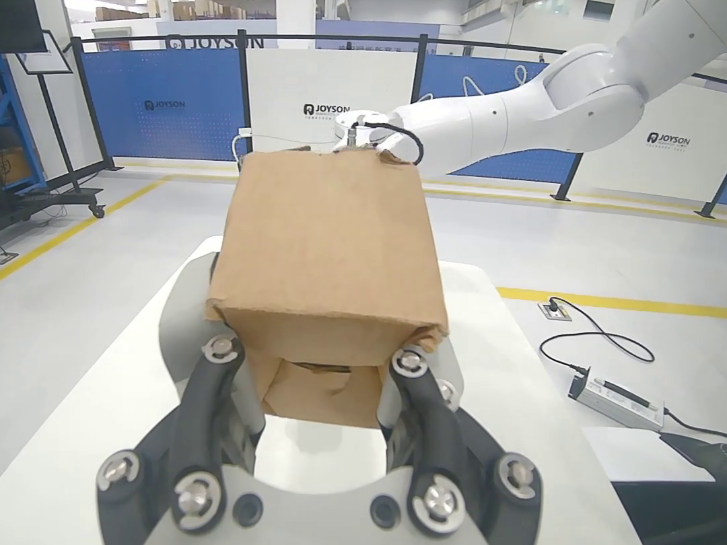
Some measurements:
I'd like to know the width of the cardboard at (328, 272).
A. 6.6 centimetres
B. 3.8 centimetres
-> A
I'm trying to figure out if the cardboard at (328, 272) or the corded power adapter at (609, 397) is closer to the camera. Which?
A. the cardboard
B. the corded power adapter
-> A
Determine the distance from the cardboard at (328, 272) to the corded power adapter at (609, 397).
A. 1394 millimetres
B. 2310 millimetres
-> A
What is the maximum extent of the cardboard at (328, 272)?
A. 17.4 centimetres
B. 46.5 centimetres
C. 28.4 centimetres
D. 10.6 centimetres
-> D
